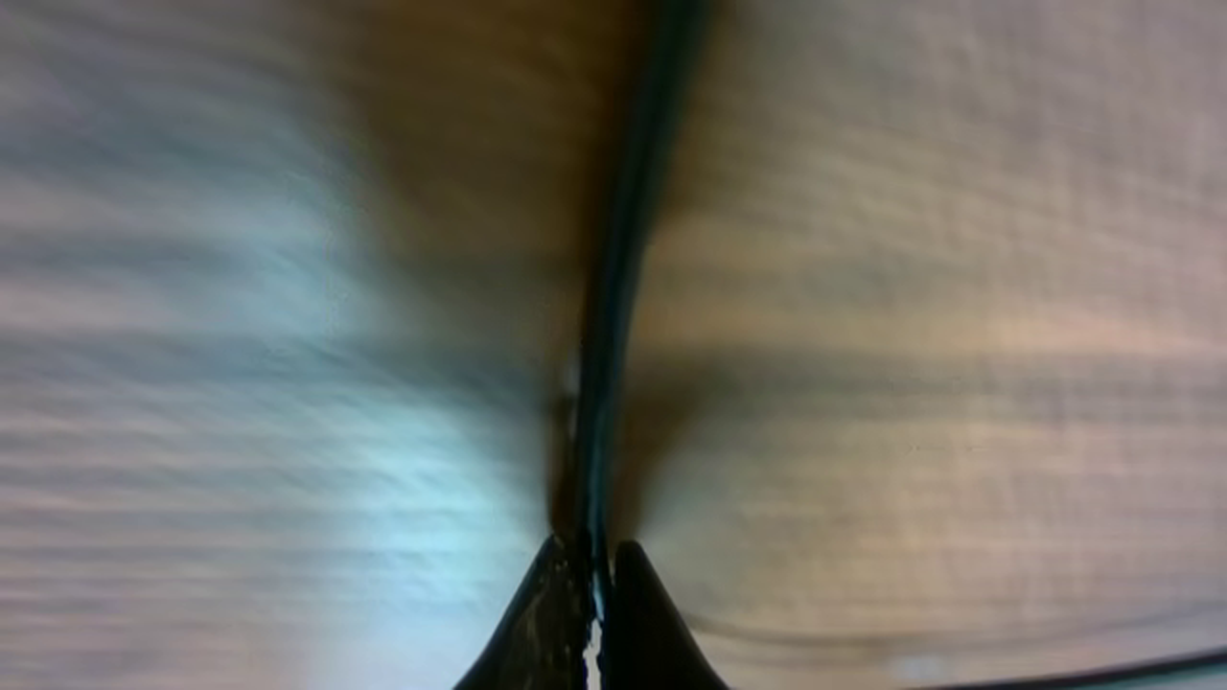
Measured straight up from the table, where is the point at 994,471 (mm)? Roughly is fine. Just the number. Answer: 0
